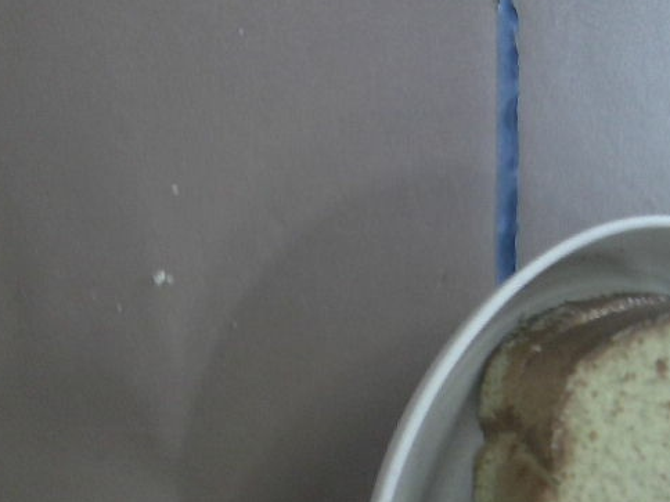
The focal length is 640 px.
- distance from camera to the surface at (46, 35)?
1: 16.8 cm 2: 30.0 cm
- 1
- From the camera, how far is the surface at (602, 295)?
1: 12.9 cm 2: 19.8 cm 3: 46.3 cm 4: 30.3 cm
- 2
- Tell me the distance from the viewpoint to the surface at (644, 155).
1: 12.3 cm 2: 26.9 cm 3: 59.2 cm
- 2
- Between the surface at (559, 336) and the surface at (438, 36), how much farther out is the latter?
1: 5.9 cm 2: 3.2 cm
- 1
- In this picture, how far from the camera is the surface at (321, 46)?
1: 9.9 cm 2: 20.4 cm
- 2
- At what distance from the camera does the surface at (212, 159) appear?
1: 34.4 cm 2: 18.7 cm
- 2
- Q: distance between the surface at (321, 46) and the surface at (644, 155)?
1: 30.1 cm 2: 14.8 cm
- 2
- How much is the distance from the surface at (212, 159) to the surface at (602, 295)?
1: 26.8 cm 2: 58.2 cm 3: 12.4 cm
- 3
